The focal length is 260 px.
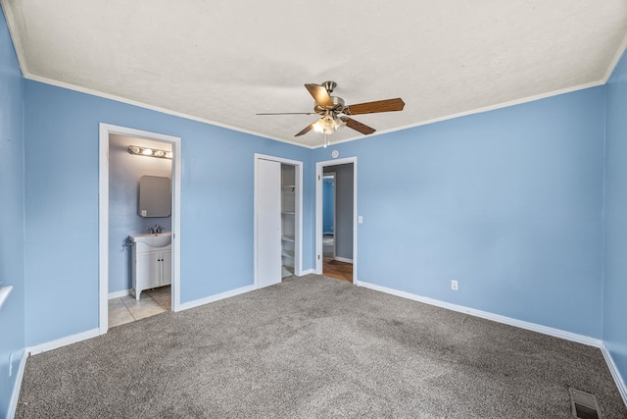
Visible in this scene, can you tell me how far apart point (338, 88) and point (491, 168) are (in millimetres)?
2003

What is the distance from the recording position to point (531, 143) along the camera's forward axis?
271cm

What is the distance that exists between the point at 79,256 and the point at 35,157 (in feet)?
3.16

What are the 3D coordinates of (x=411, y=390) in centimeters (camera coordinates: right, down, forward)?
(71, 130, 185)

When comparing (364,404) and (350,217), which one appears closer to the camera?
(364,404)

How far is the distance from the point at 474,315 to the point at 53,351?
4316 millimetres

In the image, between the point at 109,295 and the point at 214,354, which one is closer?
the point at 214,354

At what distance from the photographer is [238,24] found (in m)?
1.62

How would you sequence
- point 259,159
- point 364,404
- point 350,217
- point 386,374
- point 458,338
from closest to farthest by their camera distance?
1. point 364,404
2. point 386,374
3. point 458,338
4. point 259,159
5. point 350,217

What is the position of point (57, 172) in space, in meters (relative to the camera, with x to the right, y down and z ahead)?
(-2.37, -0.34, 2.37)

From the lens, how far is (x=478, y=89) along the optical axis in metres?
2.53

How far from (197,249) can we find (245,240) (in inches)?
28.5

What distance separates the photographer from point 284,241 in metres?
5.36

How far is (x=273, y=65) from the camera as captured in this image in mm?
2076

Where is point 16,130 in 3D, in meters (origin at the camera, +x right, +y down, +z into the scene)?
(-2.25, -0.59, 1.94)

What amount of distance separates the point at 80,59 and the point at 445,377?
377 cm

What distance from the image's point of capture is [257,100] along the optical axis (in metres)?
2.77

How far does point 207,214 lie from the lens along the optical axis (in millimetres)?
3475

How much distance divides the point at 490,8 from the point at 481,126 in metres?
1.81

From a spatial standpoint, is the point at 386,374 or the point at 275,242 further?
the point at 275,242

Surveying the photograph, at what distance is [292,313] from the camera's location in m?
3.15

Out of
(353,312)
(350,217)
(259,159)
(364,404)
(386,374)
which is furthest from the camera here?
(350,217)

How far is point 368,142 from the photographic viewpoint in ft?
13.4
